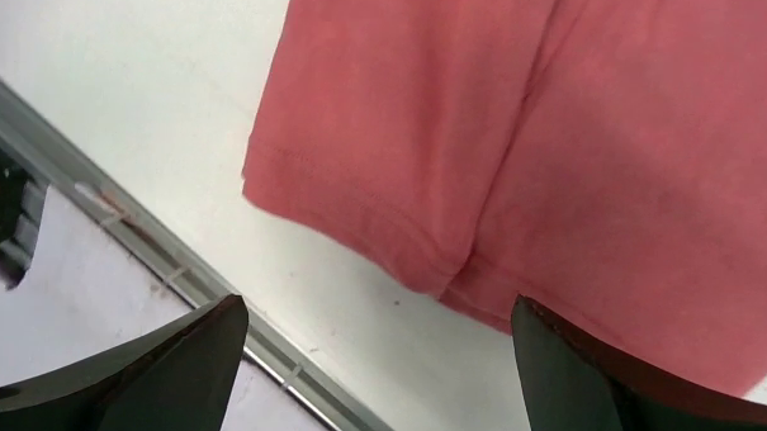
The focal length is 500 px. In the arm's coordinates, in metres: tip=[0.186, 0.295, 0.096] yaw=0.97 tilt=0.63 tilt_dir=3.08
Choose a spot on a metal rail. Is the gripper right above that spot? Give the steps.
Metal rail: pixel (312, 384)
Spot straight below the gripper: (439, 242)
Gap right in the picture ≈ -0.080 m
Gap up in the picture ≈ -0.107 m
Picture right, in the arm's axes = (cos(yaw), sin(yaw)) = (cos(0.97), sin(0.97)) = (0.565, 0.825)
Picture up, in the arm's axes = (-sin(yaw), cos(yaw)) = (-0.825, 0.565)
Move = gap right × picture right + gap up × picture up = -0.080 × (0.565, 0.825) + (-0.107) × (-0.825, 0.565) = (0.043, -0.126) m
Goal = tip + move = (0.186, 0.295) + (0.043, -0.126) = (0.229, 0.169) m
Length of the move = √(0.043² + (-0.126)²) = 0.133 m
Lined up (within 0.02 m)? 0.133 ≥ 0.02, so no
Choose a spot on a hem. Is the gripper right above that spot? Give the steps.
Hem: pixel (399, 238)
Spot straight below the gripper: (439, 242)
Gap right in the picture ≈ -0.019 m
Gap up in the picture ≈ -0.002 m
Picture right, in the arm's axes = (cos(yaw), sin(yaw)) = (cos(0.97), sin(0.97)) = (0.565, 0.825)
Picture up, in the arm's axes = (-sin(yaw), cos(yaw)) = (-0.825, 0.565)
Move = gap right × picture right + gap up × picture up = -0.019 × (0.565, 0.825) + (-0.002) × (-0.825, 0.565) = (-0.009, -0.017) m
Goal = tip + move = (0.186, 0.295) + (-0.009, -0.017) = (0.177, 0.278) m
Length of the move = √((-0.009)² + (-0.017)²) = 0.019 m
Lined up (within 0.02 m)? 0.019 < 0.02, so yes
